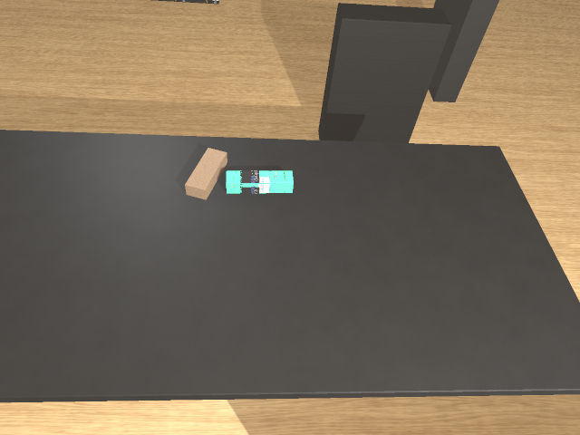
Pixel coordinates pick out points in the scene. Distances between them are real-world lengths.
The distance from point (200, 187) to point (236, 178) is 8.8 centimeters.
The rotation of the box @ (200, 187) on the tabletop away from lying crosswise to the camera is 74°.
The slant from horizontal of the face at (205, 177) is 1°.
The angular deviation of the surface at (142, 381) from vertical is 90°.
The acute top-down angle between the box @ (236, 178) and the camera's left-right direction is 4°.
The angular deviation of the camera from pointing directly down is 40°.
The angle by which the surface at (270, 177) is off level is 0°.
